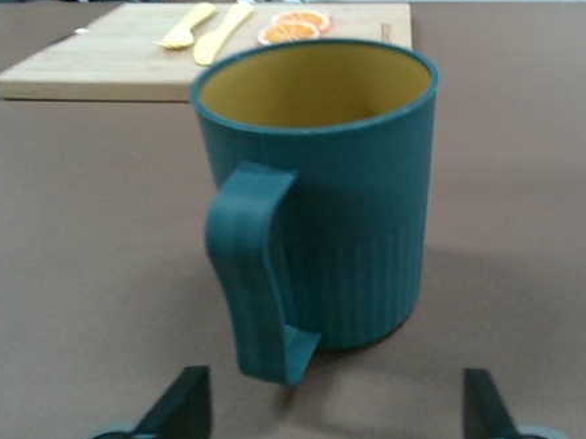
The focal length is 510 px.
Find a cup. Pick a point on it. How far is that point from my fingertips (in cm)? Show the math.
Where the fingertips would meet: at (335, 404), depth ≈ 16.4 cm
Cup: at (319, 200), depth ≈ 15.0 cm
Ahead = object depth - fingertip depth = 15.0 - 16.4 = -1.4 cm
Right of the fingertips ≈ -0.4 cm
Down from the fingertips ≈ -6.5 cm
Distance = √(ahead² + right² + down²) = √((-1.4)² + (-0.4)² + (-6.5)²) = 6.7 cm
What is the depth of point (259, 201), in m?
0.135
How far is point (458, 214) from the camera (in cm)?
27.1
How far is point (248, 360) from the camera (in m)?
0.161
